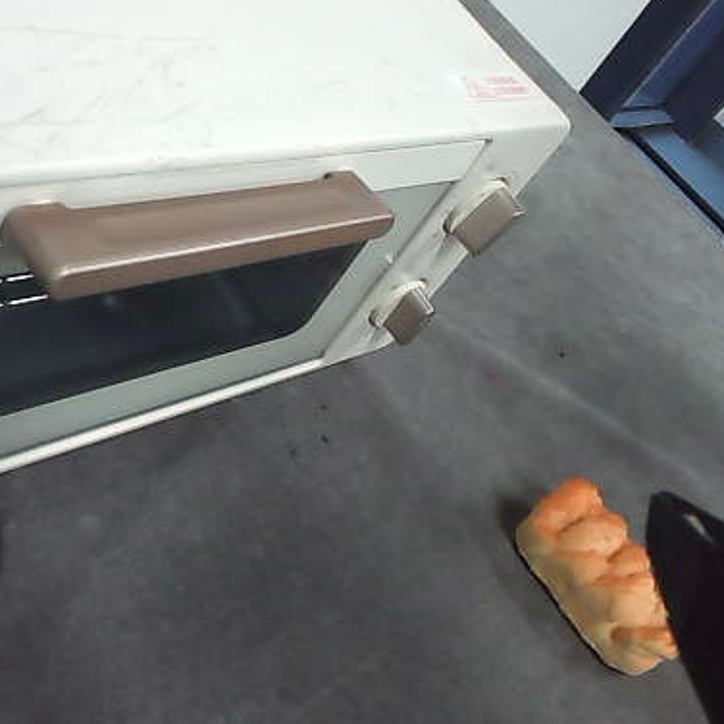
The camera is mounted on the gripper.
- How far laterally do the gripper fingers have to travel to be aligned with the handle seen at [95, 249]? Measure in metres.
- 0.062 m to the left.
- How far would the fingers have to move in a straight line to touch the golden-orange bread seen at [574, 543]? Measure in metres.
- 0.385 m.
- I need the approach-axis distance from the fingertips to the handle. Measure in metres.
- 0.118 m.
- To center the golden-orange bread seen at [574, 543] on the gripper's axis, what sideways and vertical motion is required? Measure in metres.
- 0.132 m to the right and 0.211 m down.
